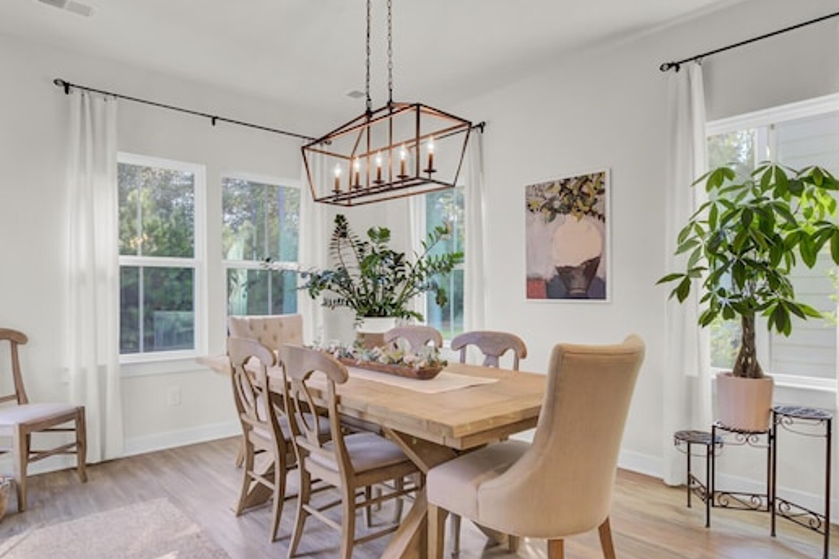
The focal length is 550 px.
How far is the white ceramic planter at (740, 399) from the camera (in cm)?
266.2
